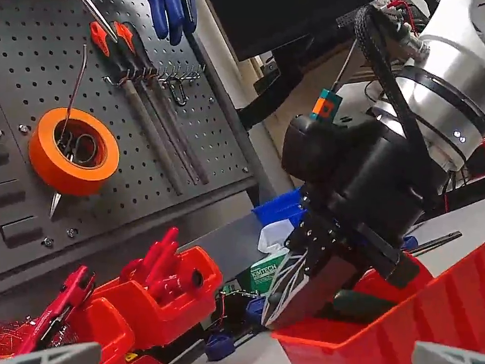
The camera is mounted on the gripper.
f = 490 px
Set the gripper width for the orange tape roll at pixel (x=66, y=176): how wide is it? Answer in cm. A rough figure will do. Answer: 11
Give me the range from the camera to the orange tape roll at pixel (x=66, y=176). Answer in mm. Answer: 594
